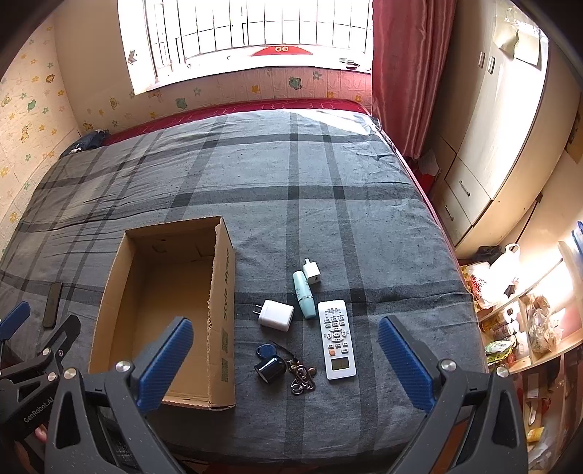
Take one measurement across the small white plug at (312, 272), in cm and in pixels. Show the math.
Physical span ≈ 4.9 cm
Endpoints: (305, 259), (317, 282)
Apparent span = sqrt((317 - 305)^2 + (282 - 259)^2) = 26 px
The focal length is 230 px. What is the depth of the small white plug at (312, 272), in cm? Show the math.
Depth = focal length * physical span / apparent span = 230 * 4.9 / 26 = 43.3 cm
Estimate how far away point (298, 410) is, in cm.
28.1
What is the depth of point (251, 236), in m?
0.48
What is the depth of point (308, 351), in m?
0.34
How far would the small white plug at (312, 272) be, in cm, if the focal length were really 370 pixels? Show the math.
Depth = focal length * physical span / apparent span = 370 * 4.9 / 26 = 69.7 cm
